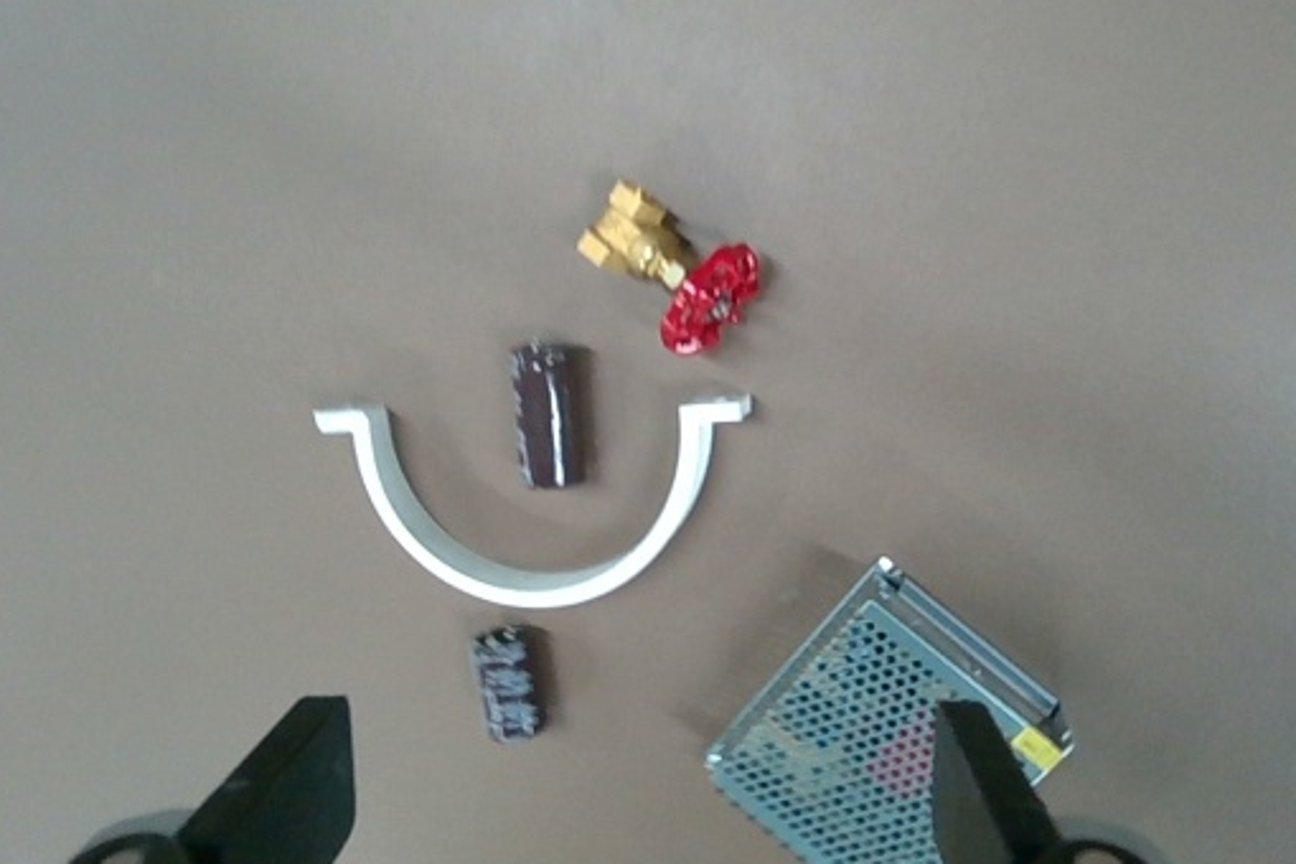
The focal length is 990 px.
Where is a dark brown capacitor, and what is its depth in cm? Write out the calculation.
Location: (540, 369)
Edge pixels: (544, 343), (550, 486)
Size in pixels = sqrt((550 - 544)^2 + (486 - 343)^2) = 143 px
Actual size ≈ 6.2 cm
Distance from the camera = focal length * actual size / size in pixels = 990 * 6.2 / 143 = 42.9 cm
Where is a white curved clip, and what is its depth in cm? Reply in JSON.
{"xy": [479, 575], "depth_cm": 45.2}
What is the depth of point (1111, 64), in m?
0.38
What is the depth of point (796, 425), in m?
0.43
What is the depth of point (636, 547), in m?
0.43
